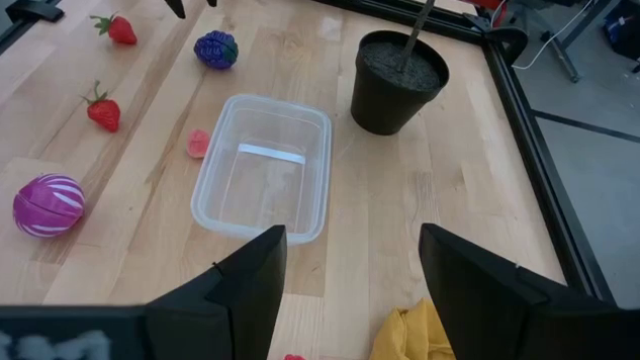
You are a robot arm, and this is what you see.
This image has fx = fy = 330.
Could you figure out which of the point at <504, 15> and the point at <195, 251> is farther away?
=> The point at <504, 15>.
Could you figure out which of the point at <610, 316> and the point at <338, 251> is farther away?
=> The point at <338, 251>.
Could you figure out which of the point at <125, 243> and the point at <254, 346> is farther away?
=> The point at <125, 243>.
